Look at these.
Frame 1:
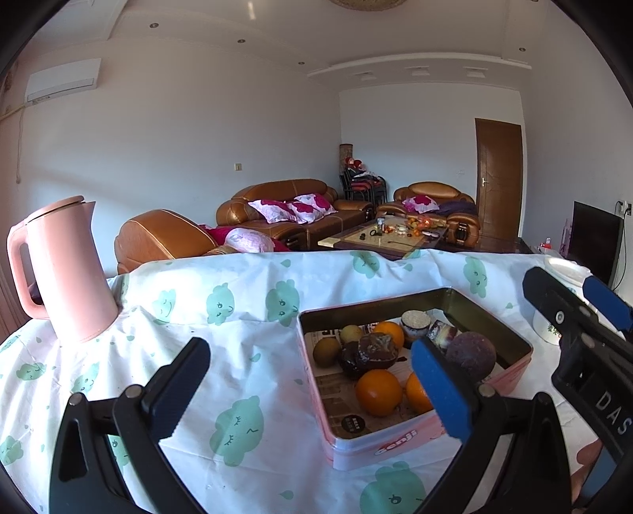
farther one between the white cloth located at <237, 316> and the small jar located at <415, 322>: The white cloth
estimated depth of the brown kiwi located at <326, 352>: 221 millimetres
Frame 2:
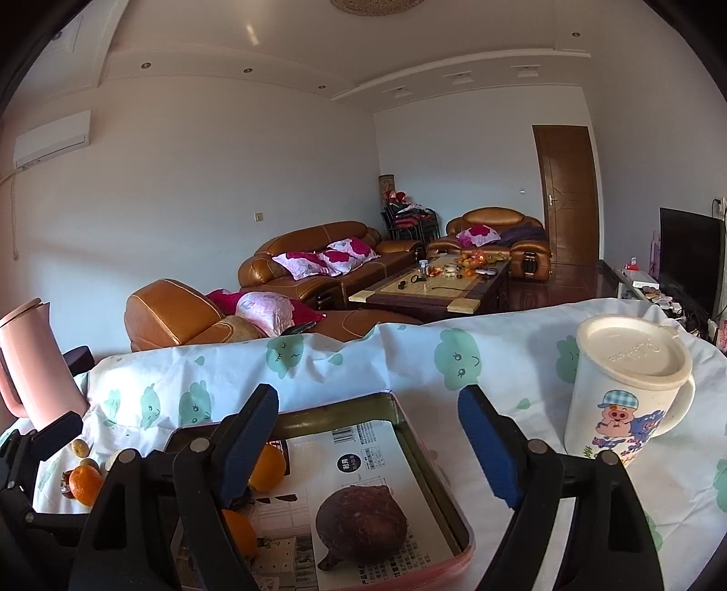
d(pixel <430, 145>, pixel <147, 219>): 3955 millimetres
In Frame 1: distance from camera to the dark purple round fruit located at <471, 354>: 161 millimetres
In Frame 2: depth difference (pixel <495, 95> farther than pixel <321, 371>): 2614 millimetres
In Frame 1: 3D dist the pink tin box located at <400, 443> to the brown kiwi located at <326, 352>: 115 millimetres
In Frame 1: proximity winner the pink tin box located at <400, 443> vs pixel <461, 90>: The pink tin box located at <400, 443>
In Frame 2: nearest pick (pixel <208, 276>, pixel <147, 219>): Pixel <147, 219>
